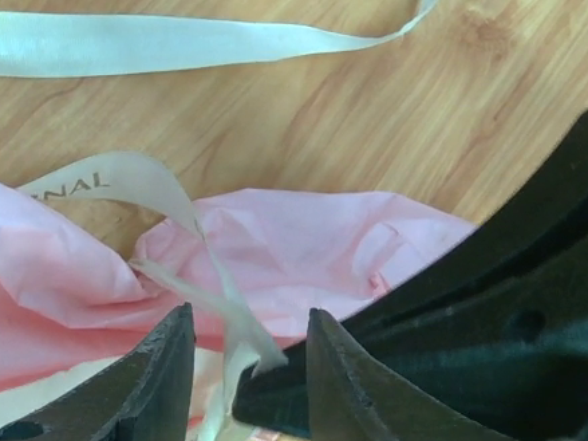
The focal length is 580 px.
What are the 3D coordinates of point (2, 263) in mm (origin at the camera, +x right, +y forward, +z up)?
(-87, 167, -13)

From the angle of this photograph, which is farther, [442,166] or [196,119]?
[442,166]

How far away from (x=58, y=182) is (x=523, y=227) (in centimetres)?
17.7

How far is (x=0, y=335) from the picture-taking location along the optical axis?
0.171 meters

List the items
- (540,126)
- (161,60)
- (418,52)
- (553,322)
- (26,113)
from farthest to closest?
1. (540,126)
2. (418,52)
3. (161,60)
4. (26,113)
5. (553,322)

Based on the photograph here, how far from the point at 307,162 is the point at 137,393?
217mm

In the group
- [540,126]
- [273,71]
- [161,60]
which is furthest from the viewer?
[540,126]

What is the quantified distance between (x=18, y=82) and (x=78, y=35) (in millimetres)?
31

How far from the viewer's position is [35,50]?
0.750 feet

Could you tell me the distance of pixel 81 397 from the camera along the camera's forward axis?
8.5cm

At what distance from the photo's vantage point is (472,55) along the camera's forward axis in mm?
343

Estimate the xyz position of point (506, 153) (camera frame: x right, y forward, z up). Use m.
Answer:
(0.128, 0.361, 0.040)

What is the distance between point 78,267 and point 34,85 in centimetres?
9.2

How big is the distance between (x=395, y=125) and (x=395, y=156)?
1.6cm

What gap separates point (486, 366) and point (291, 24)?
203 millimetres

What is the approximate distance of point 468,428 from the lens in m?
0.078

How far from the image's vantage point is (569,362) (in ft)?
0.437

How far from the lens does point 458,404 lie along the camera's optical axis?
0.482 feet

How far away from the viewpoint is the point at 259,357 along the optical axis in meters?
0.162

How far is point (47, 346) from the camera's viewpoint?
0.585 ft

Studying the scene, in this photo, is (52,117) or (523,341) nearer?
(523,341)

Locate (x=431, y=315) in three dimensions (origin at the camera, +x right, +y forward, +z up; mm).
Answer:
(34, 145, -24)
